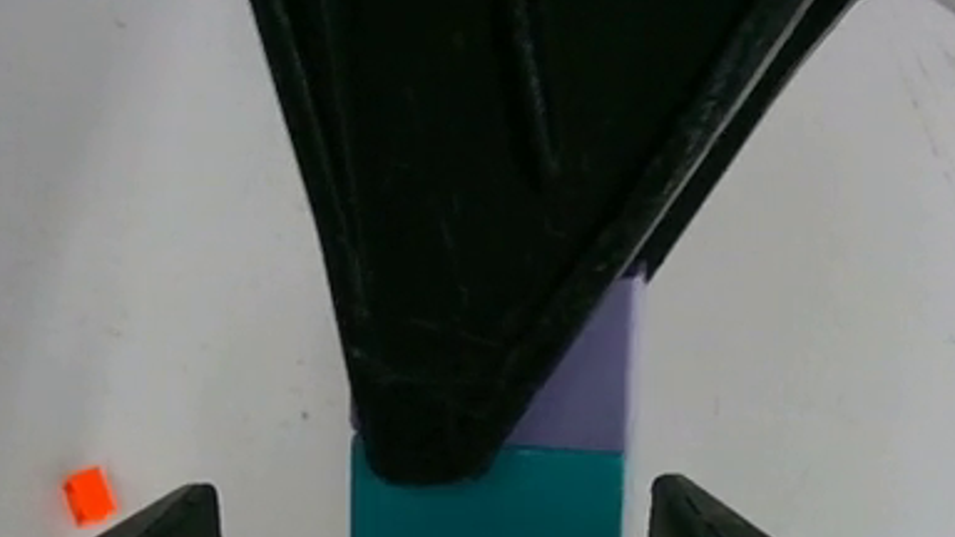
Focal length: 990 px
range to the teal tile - 11.2 cm.
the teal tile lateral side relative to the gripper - Right.
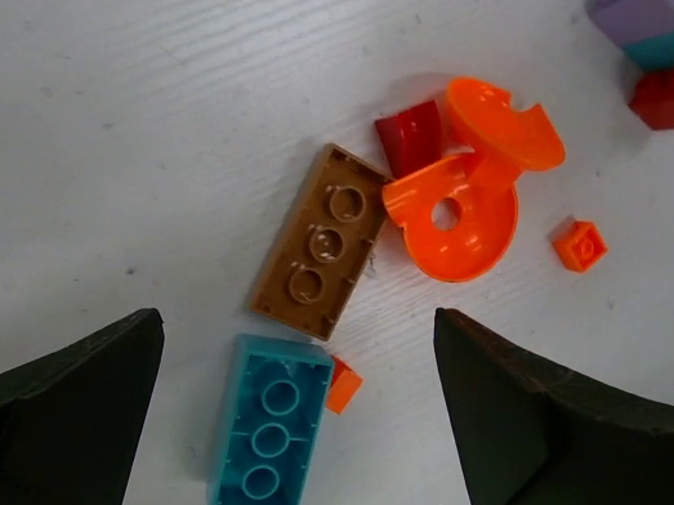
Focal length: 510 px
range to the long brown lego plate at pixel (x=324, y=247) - 18.1 cm.
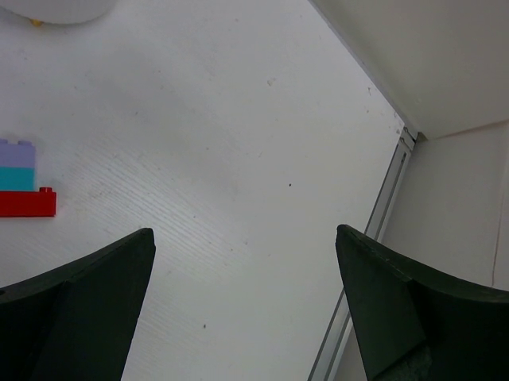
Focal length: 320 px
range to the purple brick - 25.1 cm.
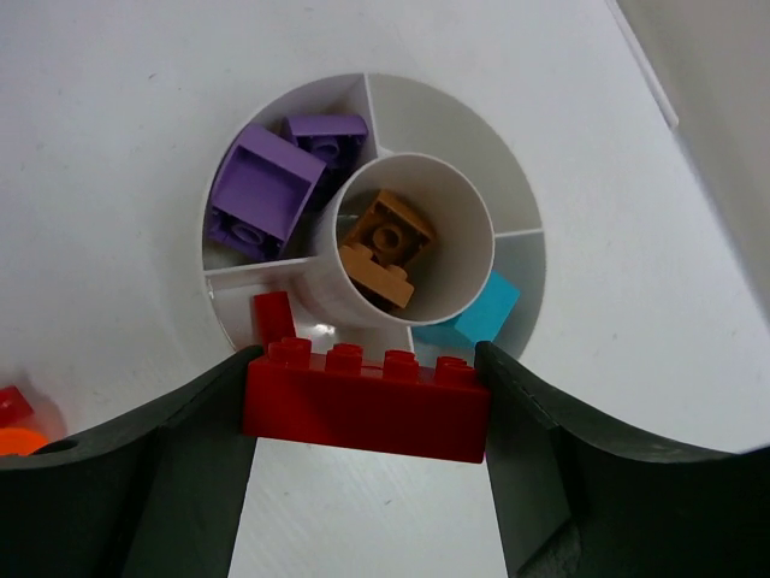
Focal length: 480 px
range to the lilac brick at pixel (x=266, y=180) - 17.8 cm.
